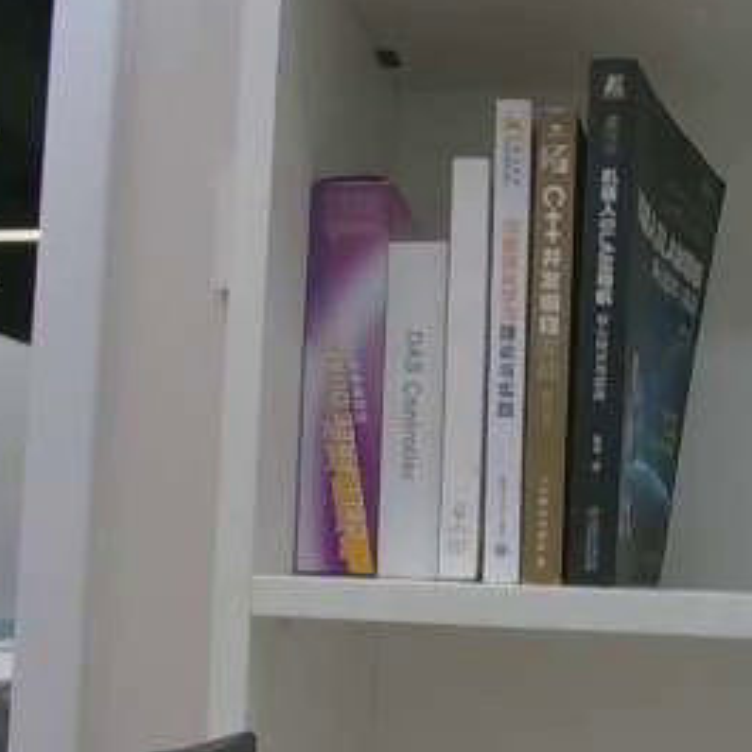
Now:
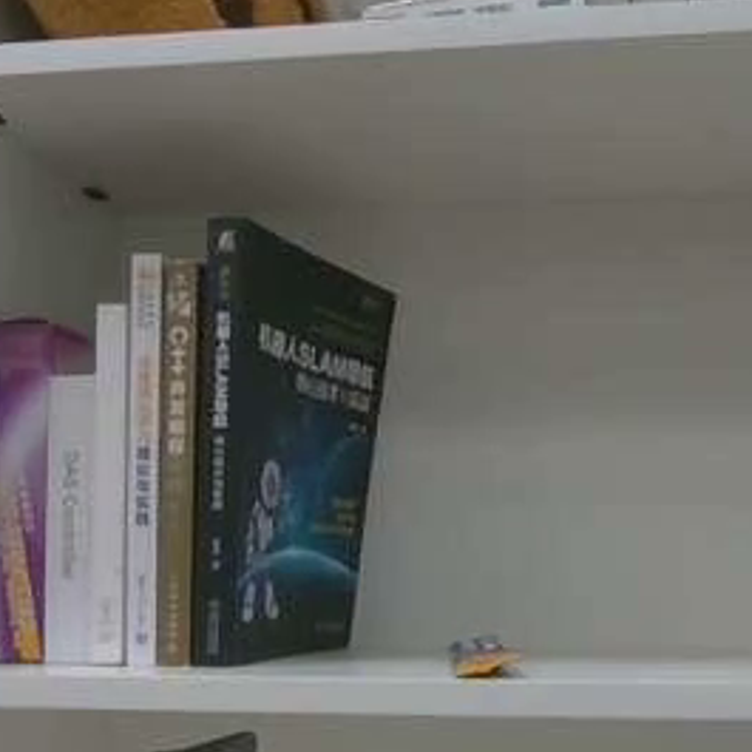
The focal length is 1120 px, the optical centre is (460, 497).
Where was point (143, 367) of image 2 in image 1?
[509, 232]
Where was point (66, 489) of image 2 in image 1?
[408, 374]
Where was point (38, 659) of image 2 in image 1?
[369, 572]
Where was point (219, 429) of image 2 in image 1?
[604, 307]
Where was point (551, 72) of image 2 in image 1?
out of view
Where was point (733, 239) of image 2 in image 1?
out of view
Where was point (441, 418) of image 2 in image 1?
out of view
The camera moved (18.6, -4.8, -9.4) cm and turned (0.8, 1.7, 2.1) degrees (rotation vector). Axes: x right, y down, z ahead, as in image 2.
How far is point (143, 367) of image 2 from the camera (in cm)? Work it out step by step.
Match in image 1: (509, 232)
Lens distortion: small
Corrected for the turn = (509, 232) rotated by (-0.8, -1.7, -2.1) degrees = (466, 248)
Shift in x = 466 - 143 = 323 px
Pixels from centre = 466 - 460 = 6 px
Depth = (focal length * move right - pixels from centre * move ahead) / shift = (1120 * 18.6 - 6 * (-9.4)) / 323 = (20832 - (-56.4)) / 323 = 20888.4 / 323 = 64.7 cm
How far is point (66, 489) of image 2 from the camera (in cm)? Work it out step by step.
Match in image 1: (408, 374)
Lens distortion: small
Corrected for the turn = (408, 374) rotated by (-0.8, -1.7, -2.1) degrees = (371, 392)
Shift in x = 371 - 66 = 305 px
Pixels from centre = 371 - 460 = -89 px
Depth = (focal length * move right - pixels from centre * move ahead) / shift = (1120 * 18.6 - (-89) * (-9.4)) / 305 = (20832 - 836.6) / 305 = 19995.4 / 305 = 65.6 cm
